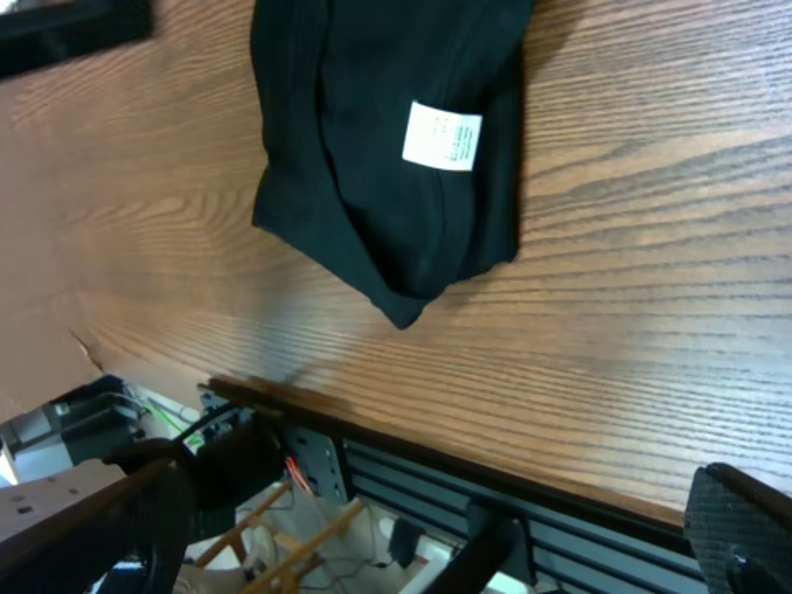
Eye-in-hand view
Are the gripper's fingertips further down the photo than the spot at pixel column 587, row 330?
yes
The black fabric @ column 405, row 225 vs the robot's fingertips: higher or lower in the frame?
higher
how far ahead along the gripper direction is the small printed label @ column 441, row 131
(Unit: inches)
7.0 inches
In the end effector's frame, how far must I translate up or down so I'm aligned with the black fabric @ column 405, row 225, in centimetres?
down by 2.5 centimetres
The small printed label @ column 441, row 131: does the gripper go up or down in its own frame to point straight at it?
up
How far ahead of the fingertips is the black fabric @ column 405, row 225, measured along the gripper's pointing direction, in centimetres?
23.8 centimetres
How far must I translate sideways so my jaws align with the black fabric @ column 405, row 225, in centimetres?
left by 2.2 centimetres
